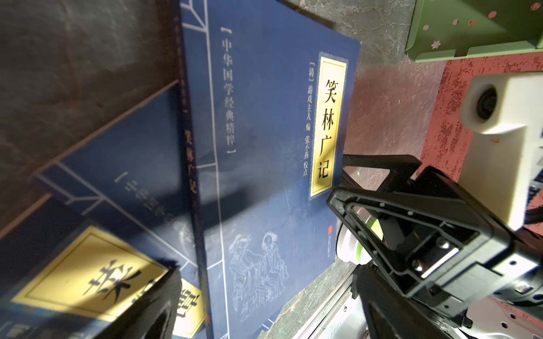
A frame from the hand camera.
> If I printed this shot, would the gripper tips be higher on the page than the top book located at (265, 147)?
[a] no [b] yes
[a]
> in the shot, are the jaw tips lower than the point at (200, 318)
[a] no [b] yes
[a]
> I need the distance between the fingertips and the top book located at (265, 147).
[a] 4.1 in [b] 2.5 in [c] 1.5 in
[b]
